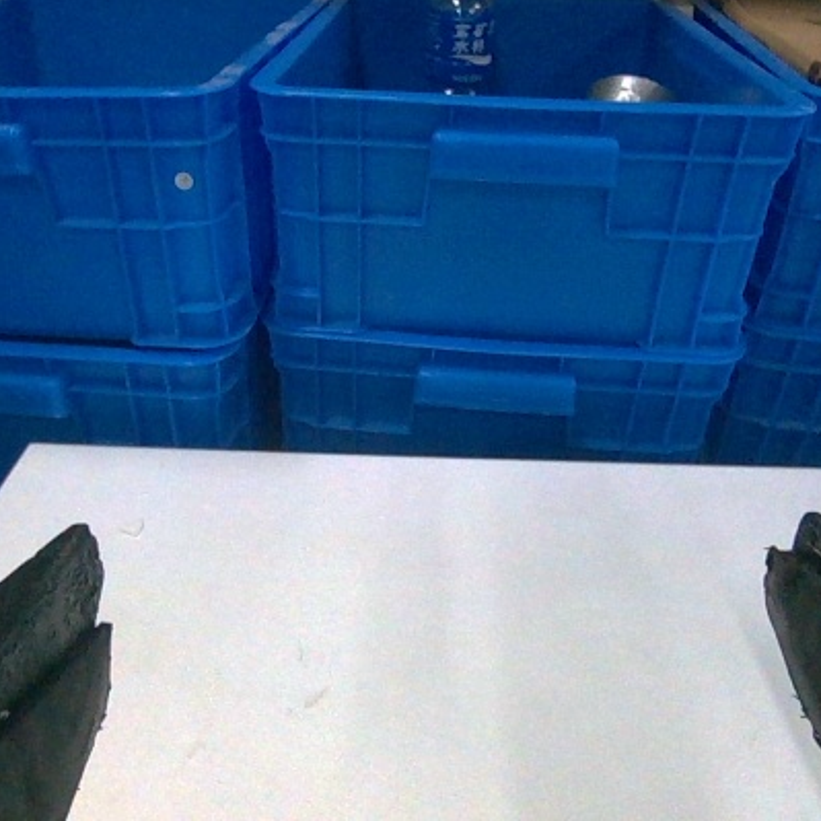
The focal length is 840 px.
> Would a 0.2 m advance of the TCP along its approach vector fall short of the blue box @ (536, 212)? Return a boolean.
True
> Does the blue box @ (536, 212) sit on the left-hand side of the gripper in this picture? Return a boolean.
False
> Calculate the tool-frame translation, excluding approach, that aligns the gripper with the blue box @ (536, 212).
Right 0.090 m, then down 0.112 m
